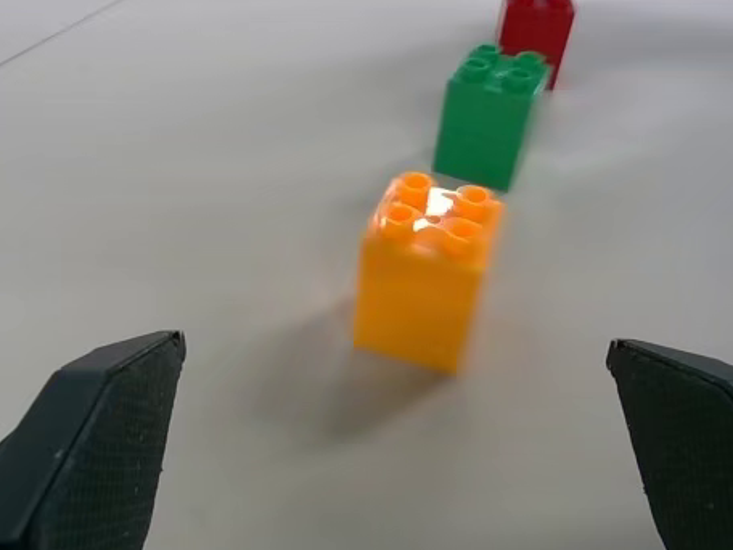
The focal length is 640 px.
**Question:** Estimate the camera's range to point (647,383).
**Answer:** 91 millimetres

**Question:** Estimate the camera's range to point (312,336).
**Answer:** 186 millimetres

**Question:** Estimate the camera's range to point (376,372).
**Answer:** 177 millimetres

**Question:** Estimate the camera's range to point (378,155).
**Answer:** 269 millimetres

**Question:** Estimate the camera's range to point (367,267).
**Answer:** 172 millimetres

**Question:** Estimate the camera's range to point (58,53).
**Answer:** 341 millimetres

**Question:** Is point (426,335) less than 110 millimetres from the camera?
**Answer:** No

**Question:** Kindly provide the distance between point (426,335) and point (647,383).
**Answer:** 91 millimetres

